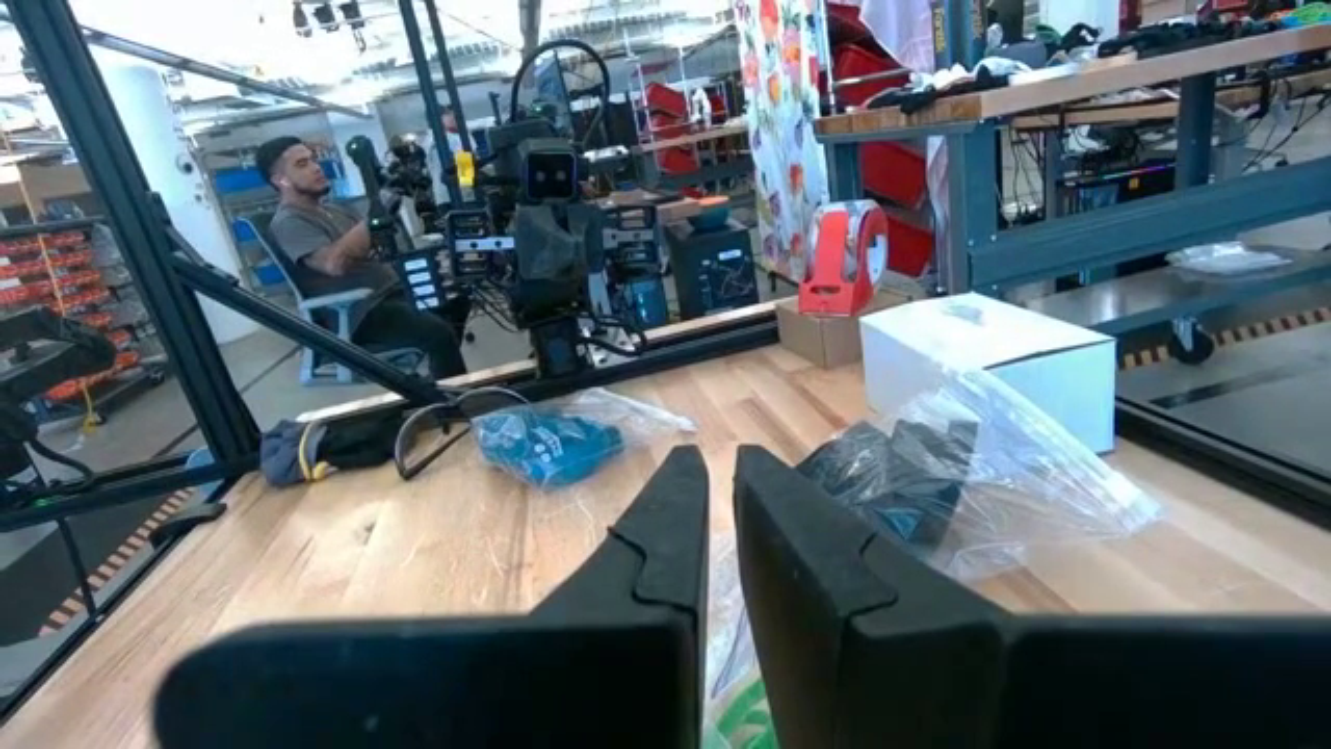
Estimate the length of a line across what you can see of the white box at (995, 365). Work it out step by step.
Actual size ≈ 17.6 cm
Endpoints: (862, 342), (1114, 387)
Size in pixels = √((1114 − 862)² + (387 − 342)²) = 256 px
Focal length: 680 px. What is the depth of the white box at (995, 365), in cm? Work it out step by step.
Distance from the camera = focal length × actual size ÷ size in pixels = 680 × 17.6 ÷ 256 = 46.8 cm
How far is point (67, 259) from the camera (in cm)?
342.0
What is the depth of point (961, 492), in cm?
35.4
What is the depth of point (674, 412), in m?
0.648
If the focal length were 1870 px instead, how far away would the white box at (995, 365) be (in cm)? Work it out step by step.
Distance from the camera = focal length × actual size ÷ size in pixels = 1870 × 17.6 ÷ 256 = 128.6 cm
